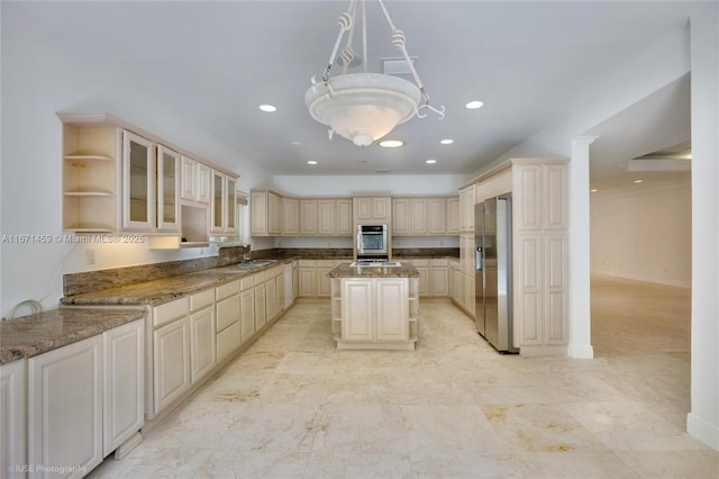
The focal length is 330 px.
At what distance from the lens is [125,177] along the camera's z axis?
7.70ft

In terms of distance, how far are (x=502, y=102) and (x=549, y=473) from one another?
300 cm

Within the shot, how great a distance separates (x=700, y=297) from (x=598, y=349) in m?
1.95

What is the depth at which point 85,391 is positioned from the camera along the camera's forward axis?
5.57 feet

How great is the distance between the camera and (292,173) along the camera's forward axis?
22.2ft

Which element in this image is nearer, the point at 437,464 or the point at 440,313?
the point at 437,464

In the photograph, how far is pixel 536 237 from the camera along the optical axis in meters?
3.55

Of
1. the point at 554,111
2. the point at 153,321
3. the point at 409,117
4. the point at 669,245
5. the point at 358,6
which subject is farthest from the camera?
the point at 669,245

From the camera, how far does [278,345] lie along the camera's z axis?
13.0 feet

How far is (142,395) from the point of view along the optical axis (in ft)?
6.92

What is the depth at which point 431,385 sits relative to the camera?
290 centimetres

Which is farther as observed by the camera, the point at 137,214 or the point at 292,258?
the point at 292,258

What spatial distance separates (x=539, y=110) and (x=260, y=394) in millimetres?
3859

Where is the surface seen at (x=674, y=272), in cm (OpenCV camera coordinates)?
(723, 76, 749)

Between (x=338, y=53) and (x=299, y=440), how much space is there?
262cm

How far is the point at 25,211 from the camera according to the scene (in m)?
1.98

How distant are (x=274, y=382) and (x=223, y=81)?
2658 mm

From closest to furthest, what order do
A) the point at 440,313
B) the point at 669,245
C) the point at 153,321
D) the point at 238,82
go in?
the point at 153,321, the point at 238,82, the point at 440,313, the point at 669,245

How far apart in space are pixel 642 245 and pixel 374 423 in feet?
31.3

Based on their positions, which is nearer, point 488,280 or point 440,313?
point 488,280

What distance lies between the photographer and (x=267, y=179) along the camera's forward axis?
256 inches

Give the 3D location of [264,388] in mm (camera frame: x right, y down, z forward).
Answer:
(-830, 1302, 2854)

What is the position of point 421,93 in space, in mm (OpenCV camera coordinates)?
(301, -702, 1575)
